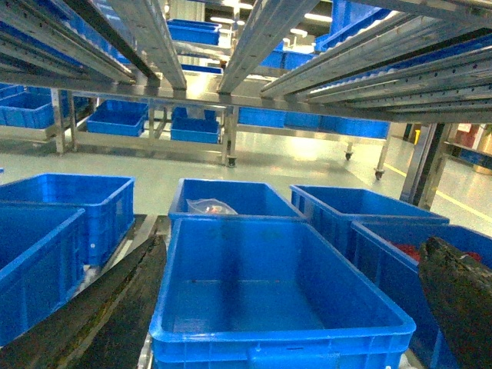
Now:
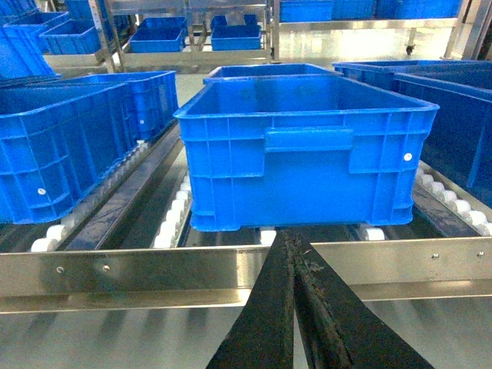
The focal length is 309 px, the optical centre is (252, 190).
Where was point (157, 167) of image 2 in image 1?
hidden
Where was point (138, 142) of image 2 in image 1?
[85, 269]
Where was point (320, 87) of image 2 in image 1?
[285, 230]
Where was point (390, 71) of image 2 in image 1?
[348, 219]
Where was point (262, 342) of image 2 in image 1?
on the gripper
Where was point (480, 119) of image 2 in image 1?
hidden
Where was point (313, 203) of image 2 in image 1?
out of view
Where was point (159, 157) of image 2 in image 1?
hidden
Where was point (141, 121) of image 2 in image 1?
[92, 245]
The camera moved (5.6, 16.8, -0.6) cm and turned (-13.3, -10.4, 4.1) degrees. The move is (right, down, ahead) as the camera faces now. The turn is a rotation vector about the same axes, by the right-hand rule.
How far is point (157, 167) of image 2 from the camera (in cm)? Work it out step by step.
In image 1: hidden, so can't triangulate
Estimated depth ≈ 65.7 cm
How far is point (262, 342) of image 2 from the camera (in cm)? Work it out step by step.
In image 1: it moves with the camera, so can't triangulate
Estimated depth ≈ 6.3 cm
